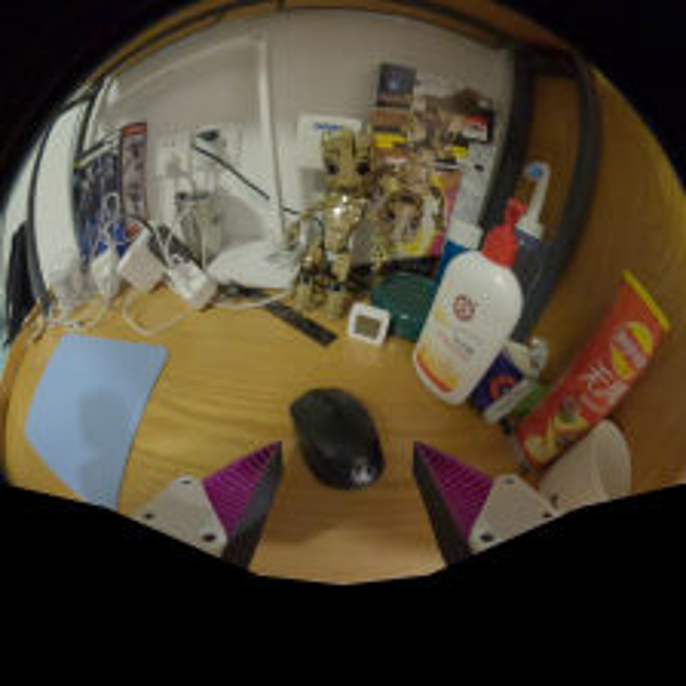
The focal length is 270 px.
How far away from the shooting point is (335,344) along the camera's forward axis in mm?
311

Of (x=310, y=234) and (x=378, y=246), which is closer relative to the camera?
(x=378, y=246)

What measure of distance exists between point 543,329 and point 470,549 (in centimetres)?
35.1

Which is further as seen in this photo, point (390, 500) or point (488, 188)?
point (488, 188)

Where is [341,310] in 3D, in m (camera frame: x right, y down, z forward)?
(-0.003, -0.042, 0.356)

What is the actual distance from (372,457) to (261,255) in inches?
13.73

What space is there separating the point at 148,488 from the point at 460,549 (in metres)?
0.23

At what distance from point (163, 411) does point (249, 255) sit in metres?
0.28

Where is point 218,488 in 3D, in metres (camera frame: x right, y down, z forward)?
(-0.054, 0.064, 0.094)

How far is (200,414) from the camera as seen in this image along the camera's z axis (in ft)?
0.72

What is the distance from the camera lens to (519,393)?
247 mm

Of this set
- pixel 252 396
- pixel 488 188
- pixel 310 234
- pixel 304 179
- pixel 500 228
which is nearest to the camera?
pixel 500 228

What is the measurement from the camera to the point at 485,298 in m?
0.18

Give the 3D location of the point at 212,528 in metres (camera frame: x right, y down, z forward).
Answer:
(-0.045, 0.064, 0.066)

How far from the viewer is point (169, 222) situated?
39.6cm

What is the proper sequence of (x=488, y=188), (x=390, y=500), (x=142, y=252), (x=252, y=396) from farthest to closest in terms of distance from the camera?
(x=488, y=188) > (x=142, y=252) > (x=252, y=396) > (x=390, y=500)

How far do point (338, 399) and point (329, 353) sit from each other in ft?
0.28

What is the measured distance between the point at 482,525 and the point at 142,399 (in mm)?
294

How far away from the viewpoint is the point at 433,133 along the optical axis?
0.27 m

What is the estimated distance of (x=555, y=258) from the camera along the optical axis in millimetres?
244

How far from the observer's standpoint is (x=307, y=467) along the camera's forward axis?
0.653 feet

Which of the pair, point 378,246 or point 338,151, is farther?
point 378,246

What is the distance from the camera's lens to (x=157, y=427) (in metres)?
0.20
